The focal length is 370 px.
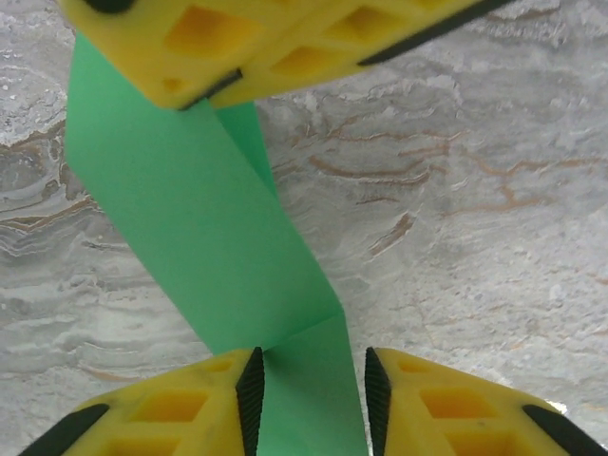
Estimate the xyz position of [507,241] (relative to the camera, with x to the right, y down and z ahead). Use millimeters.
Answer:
(85, 6, 157)

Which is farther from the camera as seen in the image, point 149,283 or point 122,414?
point 149,283

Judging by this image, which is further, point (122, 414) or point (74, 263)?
point (74, 263)

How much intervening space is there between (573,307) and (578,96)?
93 millimetres

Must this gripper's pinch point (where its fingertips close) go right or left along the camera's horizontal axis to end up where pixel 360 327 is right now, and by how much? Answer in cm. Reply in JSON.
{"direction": "right", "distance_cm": 2.0}

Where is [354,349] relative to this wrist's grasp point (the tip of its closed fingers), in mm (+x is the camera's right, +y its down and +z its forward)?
(18, 15, 63)

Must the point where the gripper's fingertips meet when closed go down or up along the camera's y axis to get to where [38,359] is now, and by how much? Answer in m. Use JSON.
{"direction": "down", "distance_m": 0.023}

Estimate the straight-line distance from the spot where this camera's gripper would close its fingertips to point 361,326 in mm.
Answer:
67

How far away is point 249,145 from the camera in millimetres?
167

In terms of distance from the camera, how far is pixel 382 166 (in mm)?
166

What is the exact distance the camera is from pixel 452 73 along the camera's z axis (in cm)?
17.0

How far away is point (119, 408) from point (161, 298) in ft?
0.350

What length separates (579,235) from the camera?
15.6cm

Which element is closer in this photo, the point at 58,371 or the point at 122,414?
the point at 122,414

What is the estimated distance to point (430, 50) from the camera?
173 millimetres

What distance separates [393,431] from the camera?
64 millimetres

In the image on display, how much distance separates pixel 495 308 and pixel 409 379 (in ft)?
0.330

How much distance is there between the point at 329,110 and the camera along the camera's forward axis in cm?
17.2

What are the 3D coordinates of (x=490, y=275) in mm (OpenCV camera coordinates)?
(77, 20, 156)

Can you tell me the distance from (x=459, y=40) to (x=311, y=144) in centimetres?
8.5

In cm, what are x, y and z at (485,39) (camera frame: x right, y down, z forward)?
(8.2, -8.8, 17.2)

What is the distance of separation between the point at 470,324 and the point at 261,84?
13.3 cm

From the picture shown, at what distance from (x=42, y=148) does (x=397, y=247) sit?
175 millimetres

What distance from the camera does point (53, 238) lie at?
0.562 ft

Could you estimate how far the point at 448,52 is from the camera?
0.564 ft
